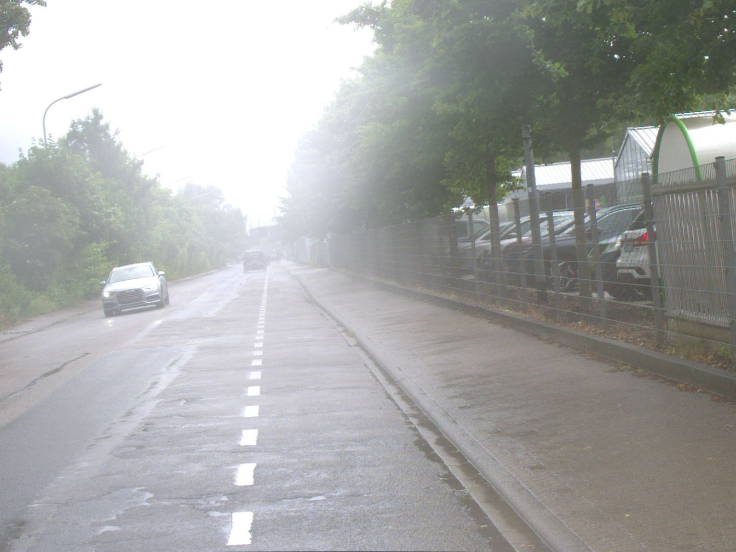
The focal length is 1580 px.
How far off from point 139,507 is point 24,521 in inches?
29.1

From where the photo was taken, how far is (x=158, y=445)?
12.3 meters

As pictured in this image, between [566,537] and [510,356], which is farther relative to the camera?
[510,356]

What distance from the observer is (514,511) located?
8.74 meters

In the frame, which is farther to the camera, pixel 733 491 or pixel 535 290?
pixel 535 290

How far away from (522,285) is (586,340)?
5.70 m

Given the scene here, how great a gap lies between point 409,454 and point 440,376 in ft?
17.5

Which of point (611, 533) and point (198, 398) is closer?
point (611, 533)

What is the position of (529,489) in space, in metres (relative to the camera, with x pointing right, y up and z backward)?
(0.96, -1.25, -9.34)

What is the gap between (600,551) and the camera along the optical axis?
7.36 metres

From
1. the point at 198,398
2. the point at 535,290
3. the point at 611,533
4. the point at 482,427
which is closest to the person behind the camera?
the point at 611,533

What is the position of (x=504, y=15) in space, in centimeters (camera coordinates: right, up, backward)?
(183, 347, -2112)

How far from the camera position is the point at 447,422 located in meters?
13.0

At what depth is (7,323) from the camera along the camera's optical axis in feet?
150

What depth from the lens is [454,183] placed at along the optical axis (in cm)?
3510

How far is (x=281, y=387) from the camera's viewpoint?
17.2m

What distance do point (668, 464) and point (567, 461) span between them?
0.74 meters

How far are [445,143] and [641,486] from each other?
18.5m

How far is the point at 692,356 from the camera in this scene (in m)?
13.9

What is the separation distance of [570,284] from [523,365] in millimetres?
3092

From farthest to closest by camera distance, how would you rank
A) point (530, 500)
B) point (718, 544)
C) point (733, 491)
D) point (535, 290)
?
point (535, 290) → point (530, 500) → point (733, 491) → point (718, 544)

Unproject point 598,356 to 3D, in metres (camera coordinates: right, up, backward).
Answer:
(2.44, -0.85, -16.78)

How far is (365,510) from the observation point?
904 centimetres
